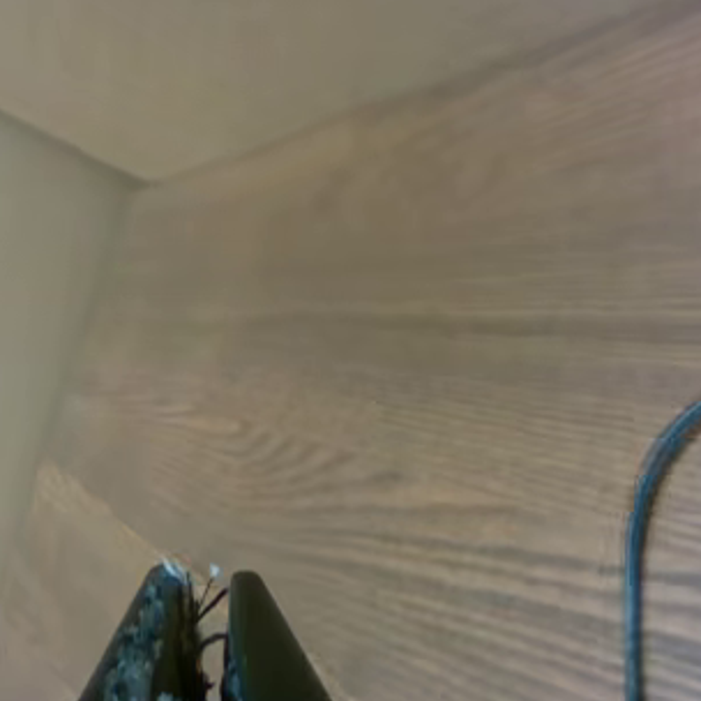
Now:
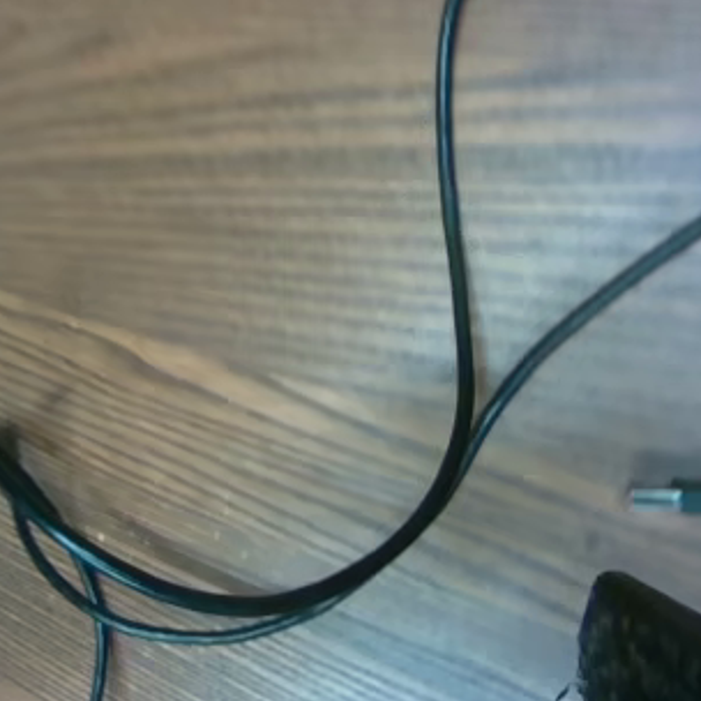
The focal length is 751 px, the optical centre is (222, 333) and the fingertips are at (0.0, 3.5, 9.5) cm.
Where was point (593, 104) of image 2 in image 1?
out of view
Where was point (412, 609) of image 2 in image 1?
out of view
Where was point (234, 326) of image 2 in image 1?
out of view
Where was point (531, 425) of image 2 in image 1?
out of view
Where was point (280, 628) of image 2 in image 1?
out of view
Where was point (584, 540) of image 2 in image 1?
out of view
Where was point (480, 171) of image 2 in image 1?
[665, 659]
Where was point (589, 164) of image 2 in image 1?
out of view
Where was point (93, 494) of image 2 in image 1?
out of view
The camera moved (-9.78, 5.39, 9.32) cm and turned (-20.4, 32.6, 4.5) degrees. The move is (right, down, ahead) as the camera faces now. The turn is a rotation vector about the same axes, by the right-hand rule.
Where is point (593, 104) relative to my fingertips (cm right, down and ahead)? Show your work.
Same point in image 1: out of view, so can't triangulate
Estimated depth ≈ 22.9 cm
Right of the camera ≈ 11.5 cm
Down from the camera ≈ -7.0 cm
Offset = (right, down, depth) − fingertips = (11.5, -7.0, 22.9) − (0.0, 3.5, 9.5) = (11.5, -10.5, 13.4) cm
Between the fingers? no
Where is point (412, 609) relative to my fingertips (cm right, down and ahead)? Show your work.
Same point in image 1: out of view, so can't triangulate
Estimated depth ≈ 25.0 cm
Right of the camera = (x − centre x) × depth / focal length = (412 − 222) × 25.0 / 751 = 6.3 cm
Down from the camera = (y − centre y) × depth / focal length = (609 − 333) × 25.0 / 751 = 9.2 cm
Offset = (right, down, depth) − fingertips = (6.3, 9.2, 25.0) − (0.0, 3.5, 9.5) = (6.3, 5.7, 15.5) cm
Between the fingers? no
